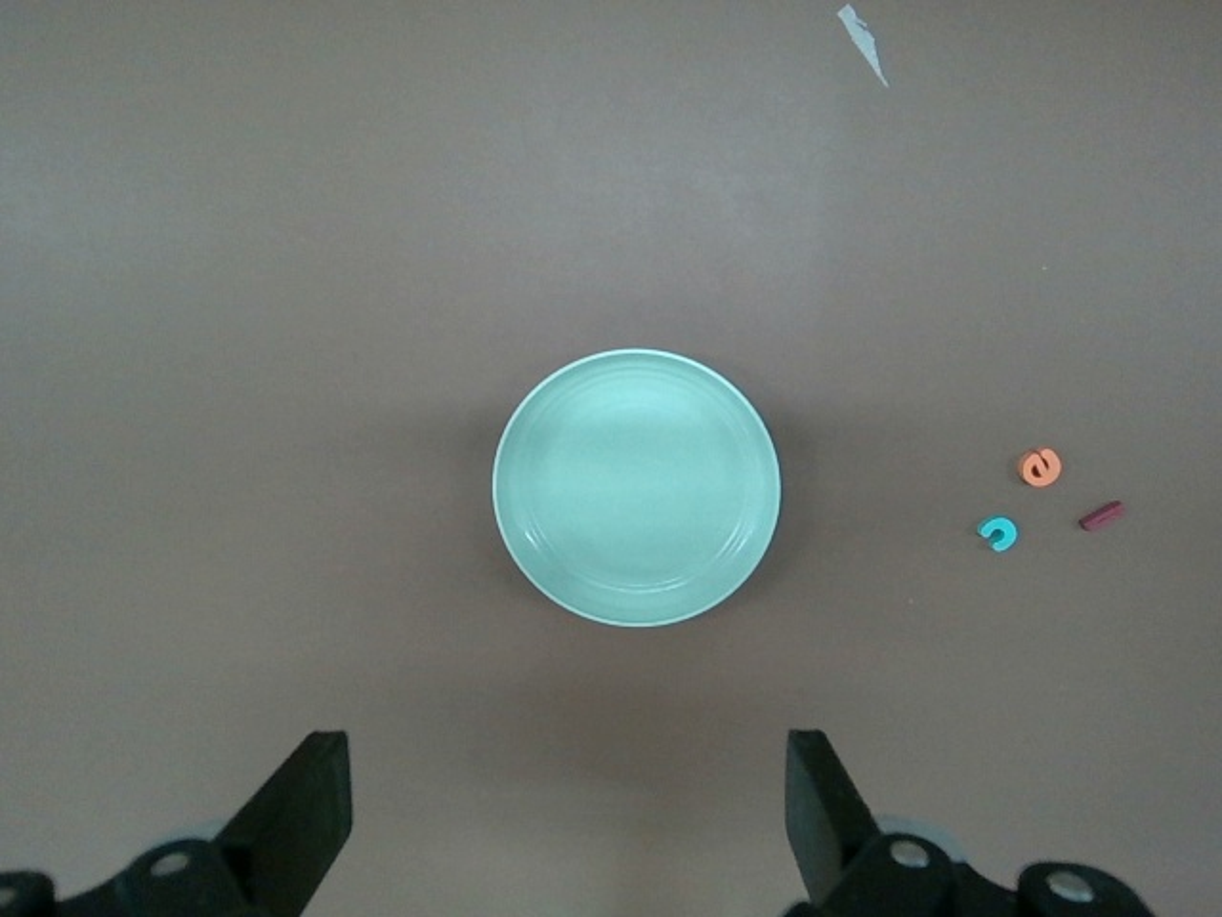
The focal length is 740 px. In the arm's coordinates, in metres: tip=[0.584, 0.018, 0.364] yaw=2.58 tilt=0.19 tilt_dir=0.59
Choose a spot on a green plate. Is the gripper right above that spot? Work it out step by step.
Green plate: at (636, 488)
Where the gripper would land: (641, 421)
Gap right in the picture ≈ -0.004 m
Gap up in the picture ≈ -0.048 m
Picture right, in the arm's axes = (cos(yaw), sin(yaw)) = (cos(2.58), sin(2.58)) = (-0.846, 0.533)
Picture up, in the arm's axes = (-sin(yaw), cos(yaw)) = (-0.533, -0.846)
Move = gap right * picture right + gap up * picture up = -0.004 * (-0.846, 0.533) + (-0.048) * (-0.533, -0.846) = (0.029, 0.038) m
Goal = tip + move = (0.584, 0.018) + (0.029, 0.038) = (0.613, 0.056) m
Distance to move = sqrt(0.029^2 + 0.038^2) = 0.048 m
Lined up (within 0.02 m)? 0.048 >= 0.02, so no
